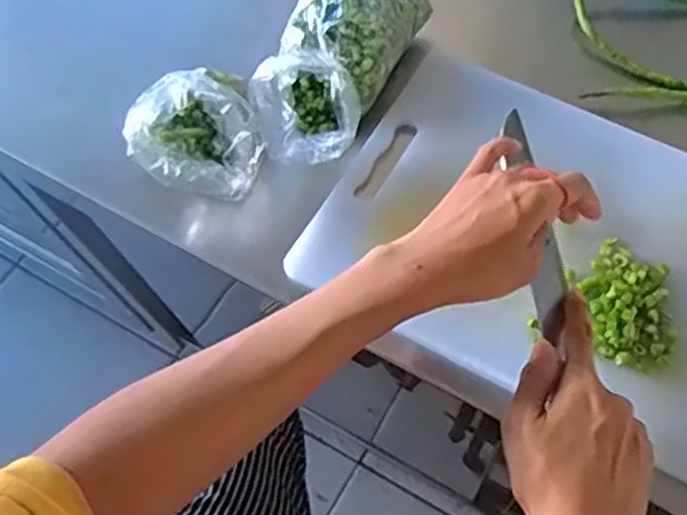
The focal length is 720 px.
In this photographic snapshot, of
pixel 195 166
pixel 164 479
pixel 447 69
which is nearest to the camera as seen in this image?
pixel 164 479

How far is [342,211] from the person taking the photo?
535 mm

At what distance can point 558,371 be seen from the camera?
0.397m

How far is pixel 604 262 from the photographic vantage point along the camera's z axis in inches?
18.89

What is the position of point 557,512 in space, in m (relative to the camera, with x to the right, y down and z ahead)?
(0.106, 0.127, 0.351)

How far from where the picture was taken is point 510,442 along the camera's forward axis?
37.9cm

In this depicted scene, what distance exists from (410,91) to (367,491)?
0.861 metres

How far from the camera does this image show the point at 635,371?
1.466ft

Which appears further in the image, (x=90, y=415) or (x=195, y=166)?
(x=195, y=166)

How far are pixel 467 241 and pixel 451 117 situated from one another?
209 mm

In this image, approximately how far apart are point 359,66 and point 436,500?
87.7cm

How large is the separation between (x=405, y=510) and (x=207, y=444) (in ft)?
3.095

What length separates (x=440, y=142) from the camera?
55.1cm

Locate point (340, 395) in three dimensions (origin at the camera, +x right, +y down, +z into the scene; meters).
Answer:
(-0.004, 0.246, 1.295)

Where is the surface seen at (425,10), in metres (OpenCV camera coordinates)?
(0.066, -0.199, 0.575)

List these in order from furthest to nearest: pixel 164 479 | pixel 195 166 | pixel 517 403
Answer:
1. pixel 195 166
2. pixel 517 403
3. pixel 164 479

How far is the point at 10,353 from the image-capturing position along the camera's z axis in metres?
1.596

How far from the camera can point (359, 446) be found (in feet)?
4.172

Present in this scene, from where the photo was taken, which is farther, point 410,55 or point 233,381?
point 410,55

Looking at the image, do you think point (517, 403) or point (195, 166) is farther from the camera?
point (195, 166)

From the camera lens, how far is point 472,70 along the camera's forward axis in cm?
58.1

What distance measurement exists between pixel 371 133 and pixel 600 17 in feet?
0.773

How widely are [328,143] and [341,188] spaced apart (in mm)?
34
